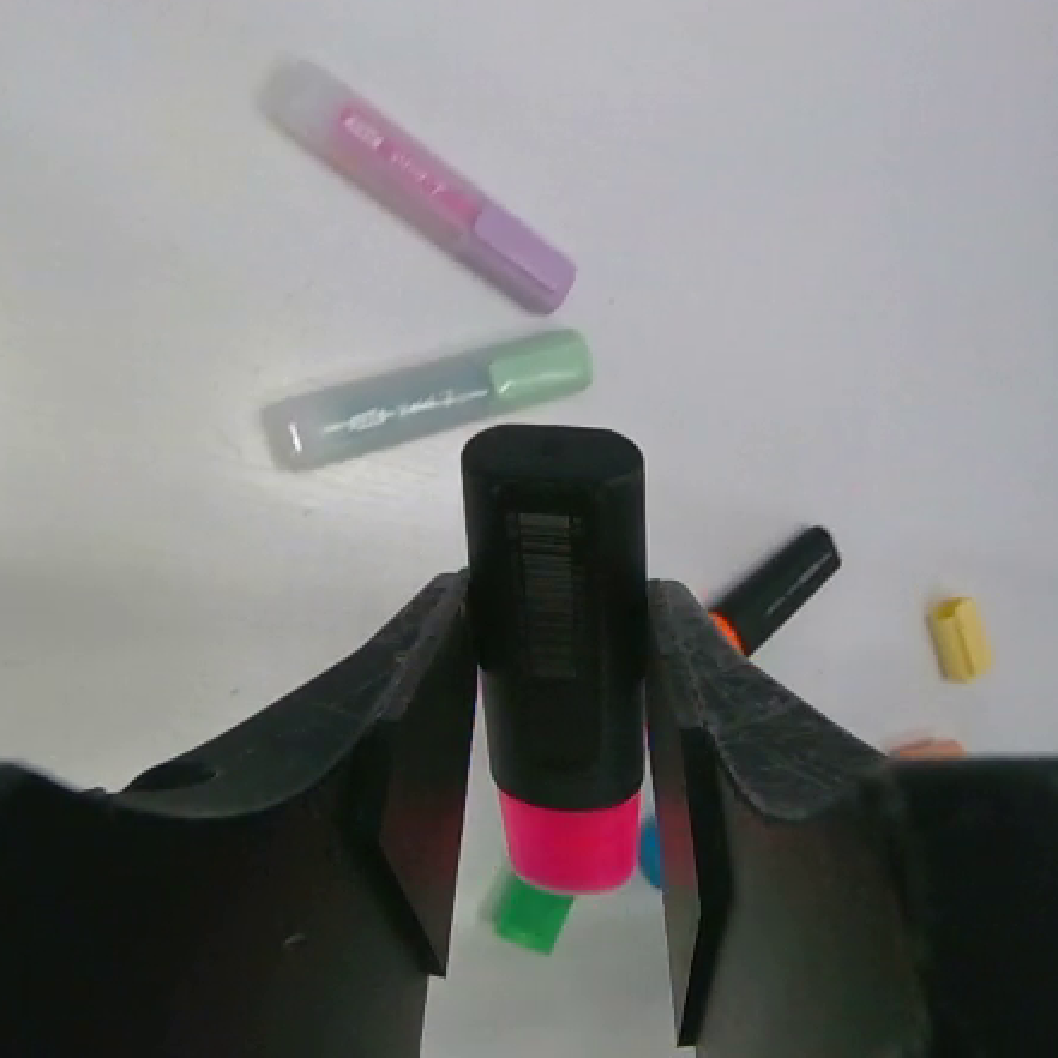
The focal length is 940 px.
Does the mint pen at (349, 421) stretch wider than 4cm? No.
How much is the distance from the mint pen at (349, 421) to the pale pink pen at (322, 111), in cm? 10.1cm.
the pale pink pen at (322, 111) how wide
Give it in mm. 23mm.
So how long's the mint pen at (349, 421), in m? 0.116m.
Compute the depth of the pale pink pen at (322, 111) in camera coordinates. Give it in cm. 30.3cm.
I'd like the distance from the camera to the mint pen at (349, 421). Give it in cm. 30.6cm.
